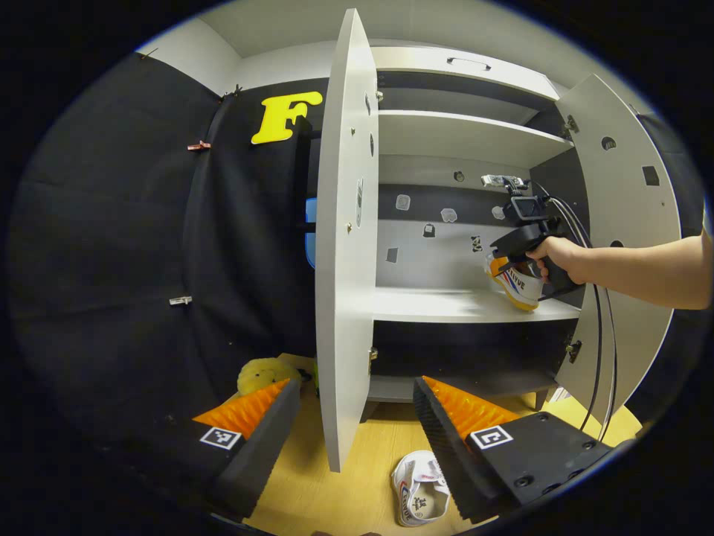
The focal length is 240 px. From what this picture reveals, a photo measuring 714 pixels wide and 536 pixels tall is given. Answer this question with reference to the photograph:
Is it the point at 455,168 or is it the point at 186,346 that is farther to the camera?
the point at 186,346

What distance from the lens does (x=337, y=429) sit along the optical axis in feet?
0.580

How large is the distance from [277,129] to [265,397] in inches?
40.48

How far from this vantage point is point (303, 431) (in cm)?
39.2

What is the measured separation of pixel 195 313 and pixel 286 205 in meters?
0.621

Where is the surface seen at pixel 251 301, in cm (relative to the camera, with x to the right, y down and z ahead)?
(-40.8, 14.4, 84.1)

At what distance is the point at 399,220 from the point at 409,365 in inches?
17.19

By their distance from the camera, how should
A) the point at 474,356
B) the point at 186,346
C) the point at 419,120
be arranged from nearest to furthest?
1. the point at 419,120
2. the point at 474,356
3. the point at 186,346

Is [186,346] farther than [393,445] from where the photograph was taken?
Yes

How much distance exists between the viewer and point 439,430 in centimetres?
8.3

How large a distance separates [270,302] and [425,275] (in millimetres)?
564

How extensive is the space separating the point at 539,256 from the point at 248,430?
42.3 cm

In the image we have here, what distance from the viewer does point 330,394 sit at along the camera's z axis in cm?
17.0

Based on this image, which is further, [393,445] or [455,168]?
[455,168]

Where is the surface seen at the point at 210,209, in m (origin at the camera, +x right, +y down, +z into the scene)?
(-0.590, -0.270, 0.803)

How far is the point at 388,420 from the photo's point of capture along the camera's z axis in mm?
443

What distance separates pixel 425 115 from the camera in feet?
1.293

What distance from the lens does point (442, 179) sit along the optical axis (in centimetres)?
61.8

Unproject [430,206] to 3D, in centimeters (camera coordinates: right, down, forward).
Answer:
(20.8, -19.8, 63.2)

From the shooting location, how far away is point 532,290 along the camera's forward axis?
0.348 metres

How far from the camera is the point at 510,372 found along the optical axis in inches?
16.78

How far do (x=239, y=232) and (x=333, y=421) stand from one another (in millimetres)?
834

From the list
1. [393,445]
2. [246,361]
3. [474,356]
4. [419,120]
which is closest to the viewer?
[393,445]
